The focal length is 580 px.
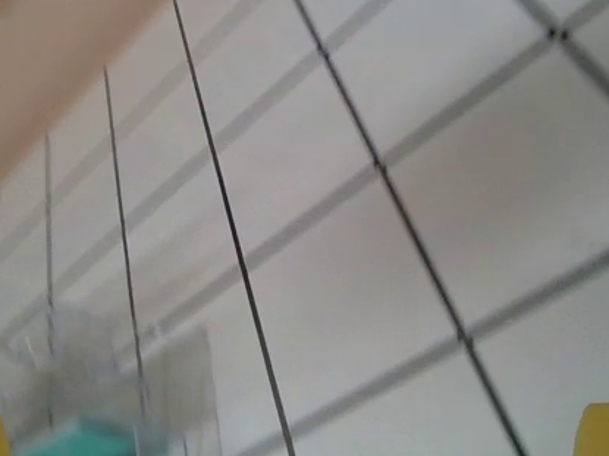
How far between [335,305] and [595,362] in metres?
0.12

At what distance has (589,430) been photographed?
9.1 cm

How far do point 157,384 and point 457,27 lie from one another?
264mm

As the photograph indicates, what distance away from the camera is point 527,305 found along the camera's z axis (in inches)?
9.07

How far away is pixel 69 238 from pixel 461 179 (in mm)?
345

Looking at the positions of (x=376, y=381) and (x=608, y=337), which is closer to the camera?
(x=608, y=337)

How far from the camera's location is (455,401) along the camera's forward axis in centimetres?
23.5

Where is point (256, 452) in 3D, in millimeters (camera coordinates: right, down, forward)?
(-24, 112, 287)

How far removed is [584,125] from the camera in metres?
0.24

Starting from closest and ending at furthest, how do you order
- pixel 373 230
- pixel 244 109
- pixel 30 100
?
pixel 373 230
pixel 244 109
pixel 30 100

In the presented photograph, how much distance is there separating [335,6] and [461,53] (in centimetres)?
10.7

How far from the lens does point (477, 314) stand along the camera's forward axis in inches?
9.51

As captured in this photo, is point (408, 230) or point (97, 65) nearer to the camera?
point (408, 230)

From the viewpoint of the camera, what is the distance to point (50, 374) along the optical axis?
428 mm

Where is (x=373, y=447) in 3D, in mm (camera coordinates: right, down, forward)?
(29, 94, 250)

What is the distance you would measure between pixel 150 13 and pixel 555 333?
0.45 metres

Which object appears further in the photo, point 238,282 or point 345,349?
point 238,282

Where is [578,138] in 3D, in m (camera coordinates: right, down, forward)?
(0.111, -0.036, 0.240)

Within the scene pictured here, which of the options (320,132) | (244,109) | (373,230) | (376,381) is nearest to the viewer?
(376,381)

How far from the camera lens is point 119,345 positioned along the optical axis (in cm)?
38.6

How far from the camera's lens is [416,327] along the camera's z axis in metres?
0.26

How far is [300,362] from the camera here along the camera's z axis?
289 millimetres

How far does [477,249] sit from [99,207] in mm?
324
